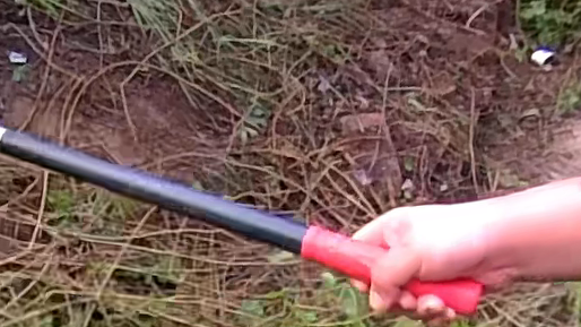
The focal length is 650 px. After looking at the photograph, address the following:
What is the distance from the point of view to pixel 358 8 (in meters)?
1.738

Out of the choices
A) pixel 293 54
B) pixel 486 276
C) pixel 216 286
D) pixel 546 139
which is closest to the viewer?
pixel 486 276

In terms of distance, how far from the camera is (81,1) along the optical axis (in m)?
1.389

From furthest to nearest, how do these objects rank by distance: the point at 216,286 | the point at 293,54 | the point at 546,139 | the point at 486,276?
the point at 546,139 > the point at 293,54 > the point at 216,286 > the point at 486,276

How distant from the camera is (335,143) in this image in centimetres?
147.8

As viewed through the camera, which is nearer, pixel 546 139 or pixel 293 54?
pixel 293 54

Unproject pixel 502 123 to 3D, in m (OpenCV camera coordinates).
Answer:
(0.562, -0.110, 1.785)

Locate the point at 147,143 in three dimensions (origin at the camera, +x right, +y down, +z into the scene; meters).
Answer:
(-0.303, -0.044, 1.337)

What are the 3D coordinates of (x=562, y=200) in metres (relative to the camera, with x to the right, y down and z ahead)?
(0.192, 0.025, 0.483)

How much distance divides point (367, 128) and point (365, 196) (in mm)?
183

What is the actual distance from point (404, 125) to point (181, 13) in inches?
23.32

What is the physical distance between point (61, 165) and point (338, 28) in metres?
1.175

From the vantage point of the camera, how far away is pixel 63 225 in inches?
42.26

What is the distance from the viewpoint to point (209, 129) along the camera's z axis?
4.652 ft

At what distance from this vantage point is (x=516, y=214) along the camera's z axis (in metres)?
0.483

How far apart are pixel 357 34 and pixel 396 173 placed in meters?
0.424

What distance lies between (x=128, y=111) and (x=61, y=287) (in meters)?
0.468

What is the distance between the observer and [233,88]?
4.844 feet

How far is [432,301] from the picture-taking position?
1.639ft

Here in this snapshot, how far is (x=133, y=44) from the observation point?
140.9 centimetres

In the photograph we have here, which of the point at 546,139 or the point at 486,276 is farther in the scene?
the point at 546,139

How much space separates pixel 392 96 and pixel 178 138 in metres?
0.554
